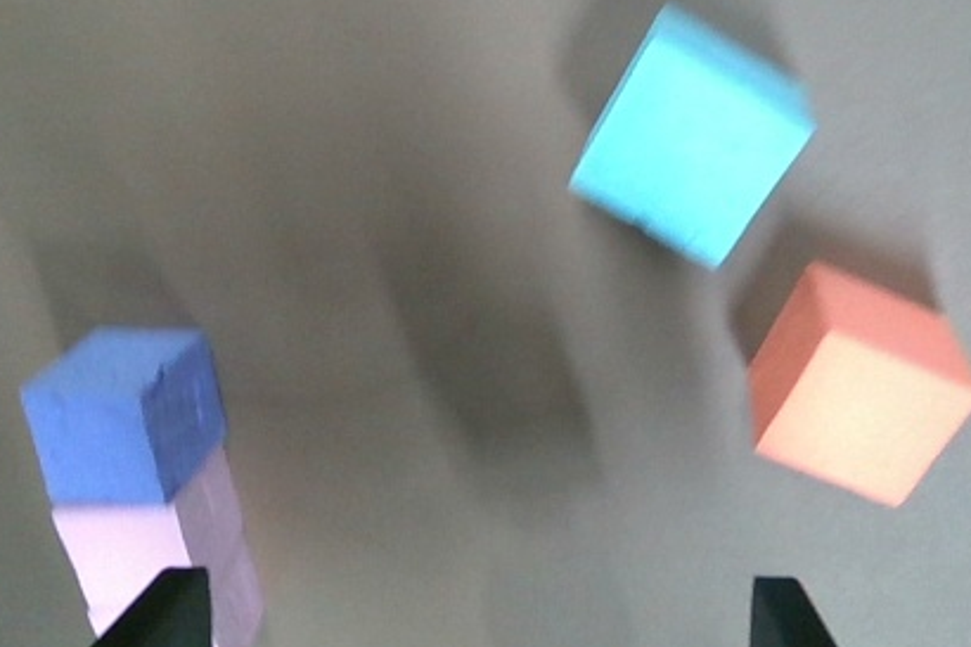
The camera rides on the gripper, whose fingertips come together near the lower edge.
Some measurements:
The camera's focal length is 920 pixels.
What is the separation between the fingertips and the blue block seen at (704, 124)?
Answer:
0.192 m.
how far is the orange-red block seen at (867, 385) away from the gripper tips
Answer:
0.216 m.
